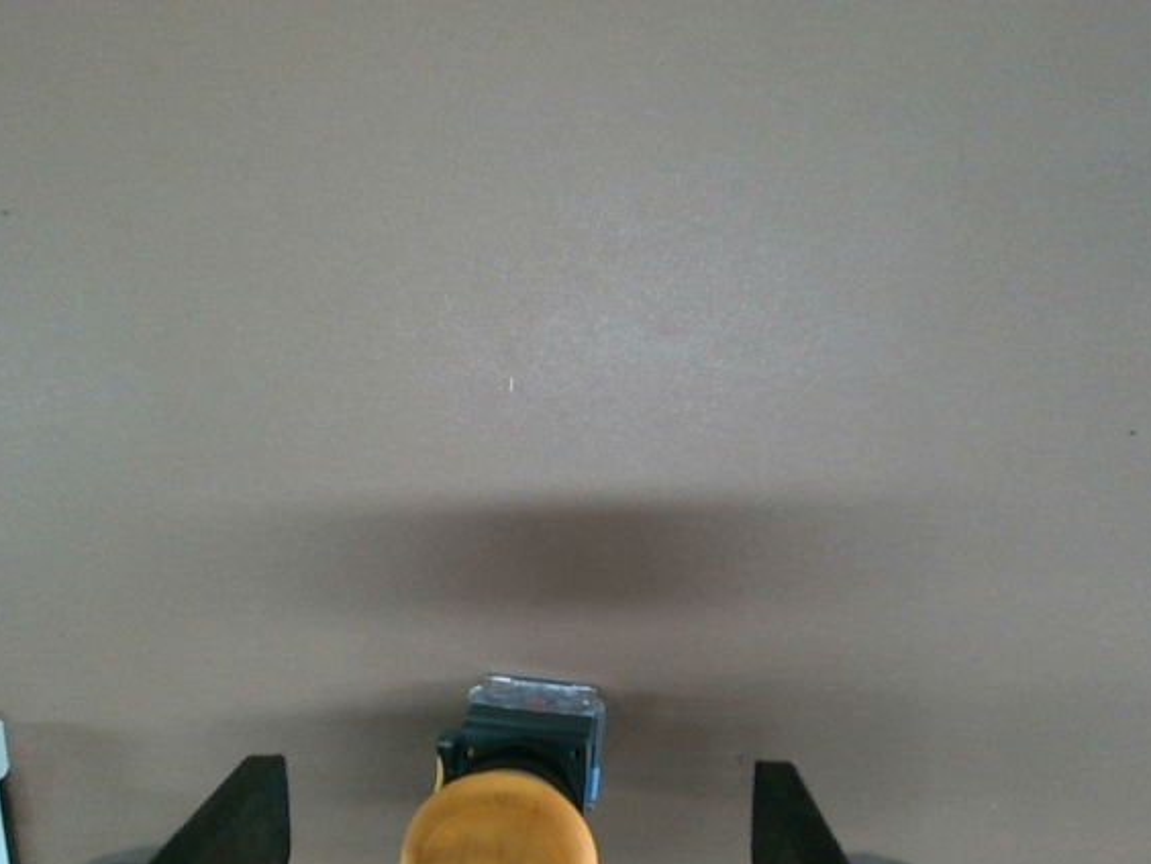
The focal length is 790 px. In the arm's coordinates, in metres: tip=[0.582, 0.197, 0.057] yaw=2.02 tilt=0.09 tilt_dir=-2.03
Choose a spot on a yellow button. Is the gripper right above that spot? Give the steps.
Yellow button: pixel (501, 856)
Where the gripper would land: (528, 781)
Gap right in the image ≈ -0.004 m
Gap up in the image ≈ -0.010 m
Image right, in the arm's axes = (cos(yaw), sin(yaw)) = (cos(2.02), sin(2.02)) = (-0.434, 0.901)
Image up, in the arm's axes = (-sin(yaw), cos(yaw)) = (-0.901, -0.434)
Move = gap right × image right + gap up × image up = -0.004 × (-0.434, 0.901) + (-0.010) × (-0.901, -0.434) = (0.011, 0.001) m
Goal = tip + move = (0.582, 0.197) + (0.011, 0.001) = (0.593, 0.198) m
Distance to move = √(0.011² + 0.001²) = 0.011 m
Lined up (within 0.02 m)? 0.011 < 0.02, so yes
